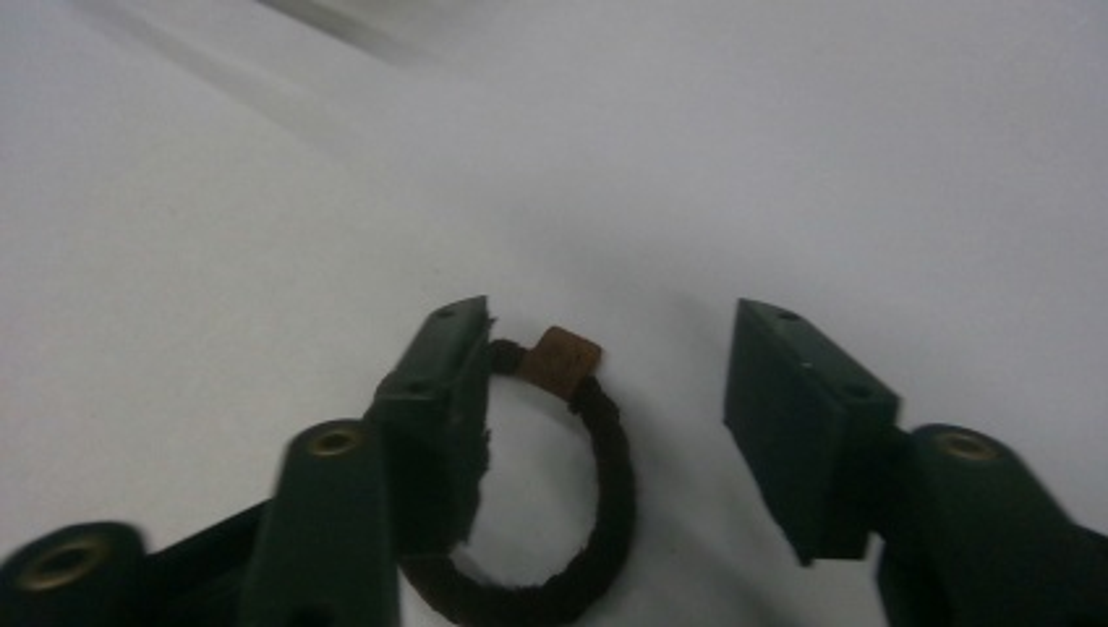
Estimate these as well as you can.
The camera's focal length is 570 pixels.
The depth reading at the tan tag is 5 inches.
